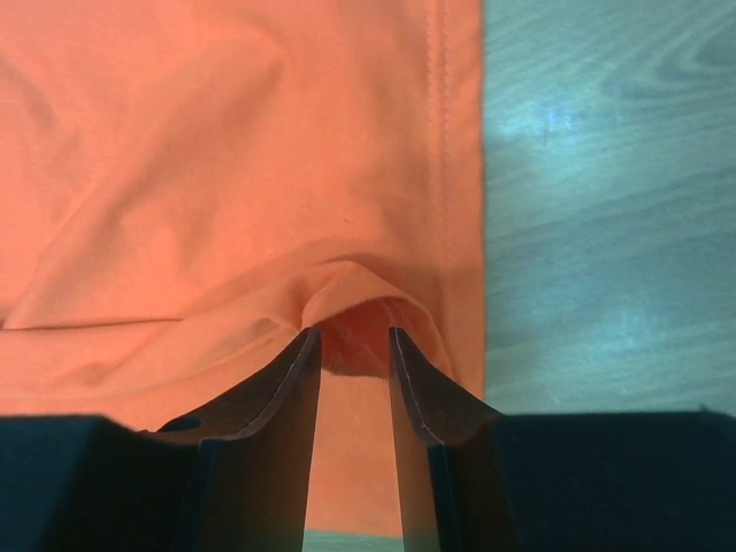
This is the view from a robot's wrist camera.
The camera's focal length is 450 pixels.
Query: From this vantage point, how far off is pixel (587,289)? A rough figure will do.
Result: The camera is 17 cm from pixel (587,289).
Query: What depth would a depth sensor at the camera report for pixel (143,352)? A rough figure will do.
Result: Around 20 cm.
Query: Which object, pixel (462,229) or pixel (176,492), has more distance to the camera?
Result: Looks like pixel (462,229).
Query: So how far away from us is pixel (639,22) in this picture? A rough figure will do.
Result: It's 14 cm away.
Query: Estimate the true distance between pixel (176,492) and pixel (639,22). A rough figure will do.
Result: Somewhere around 18 cm.
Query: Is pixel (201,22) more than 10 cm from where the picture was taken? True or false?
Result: true
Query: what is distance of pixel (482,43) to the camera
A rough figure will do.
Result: It's 16 cm away.
